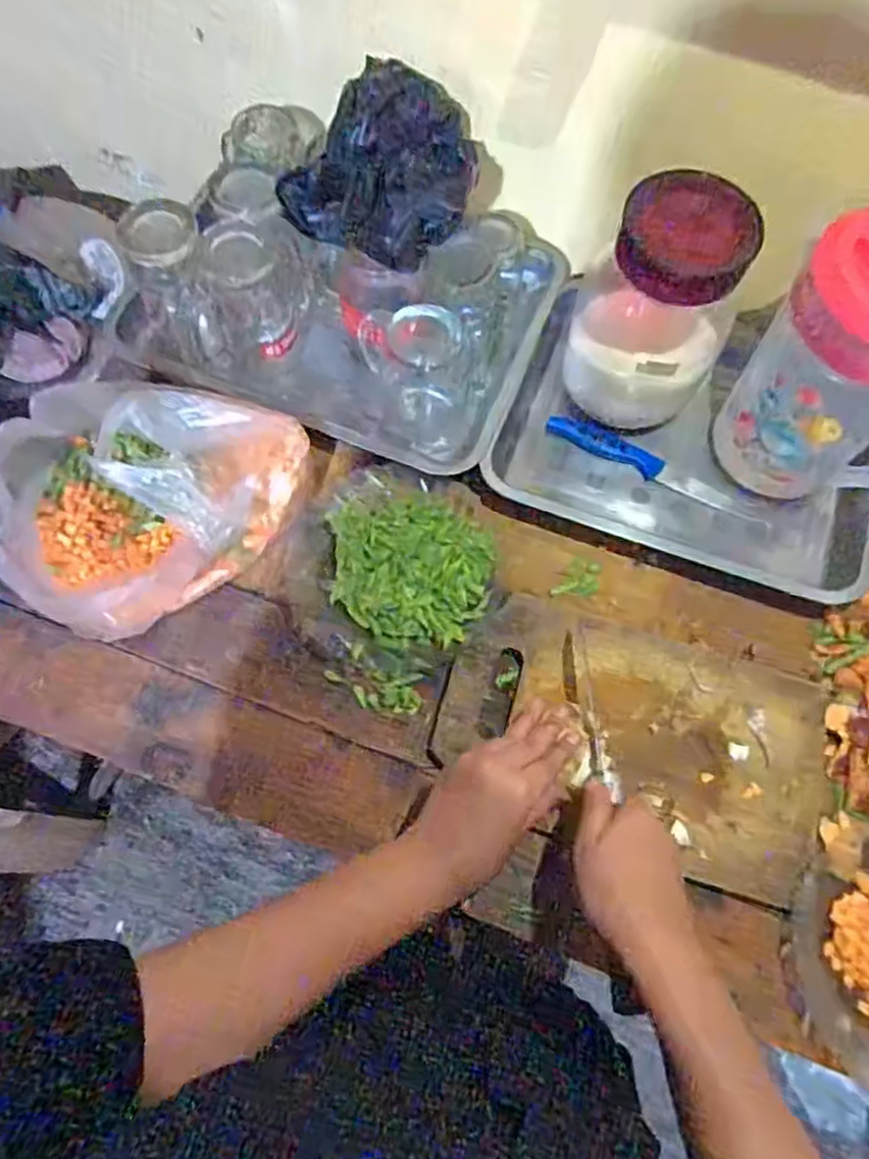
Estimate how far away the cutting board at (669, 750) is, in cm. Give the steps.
Opposite edges: (449, 675), (826, 806)
True size across the view ≈ 31.5 cm
Size in pixels = √((826 - 449)² + (806 - 675)²) = 399 px
Focal length ≈ 730 px
Distance from the camera = focal length × true size / size in pixels = 730 × 31.5 / 399 = 57.6 cm
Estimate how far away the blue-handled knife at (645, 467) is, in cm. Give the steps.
Opposite edges: (549, 418), (767, 523)
True size across the view ≈ 22.8 cm
Size in pixels = √((767 - 549)² + (523 - 418)²) = 242 px
Distance from the camera = focal length × true size / size in pixels = 730 × 22.8 / 242 = 68.8 cm
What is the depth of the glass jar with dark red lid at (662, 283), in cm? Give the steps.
Opposite edges: (710, 173), (607, 427)
True size across the view ≈ 22.8 cm
Size in pixels = √((710 - 607)² + (427 - 173)²) = 274 px
Distance from the camera = focal length × true size / size in pixels = 730 × 22.8 / 274 = 60.7 cm
